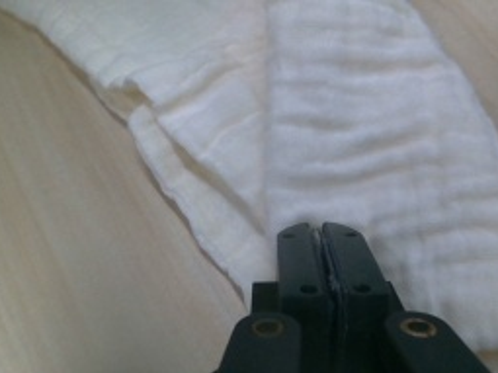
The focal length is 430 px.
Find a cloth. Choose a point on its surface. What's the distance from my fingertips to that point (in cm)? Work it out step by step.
Where the fingertips would meet: at (312, 258), depth ≈ 11.2 cm
Cloth: at (297, 104), depth ≈ 11.8 cm
Ahead = object depth - fingertip depth = 11.8 - 11.2 = 0.6 cm
Right of the fingertips ≈ -0.3 cm
Down from the fingertips ≈ -4.2 cm
Distance = sqrt(ahead^2 + right^2 + down^2) = sqrt(0.6^2 + (-0.3)^2 + (-4.2)^2) = 4.3 cm
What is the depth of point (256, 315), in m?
0.07
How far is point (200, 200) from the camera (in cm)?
11.2
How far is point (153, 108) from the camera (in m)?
0.14
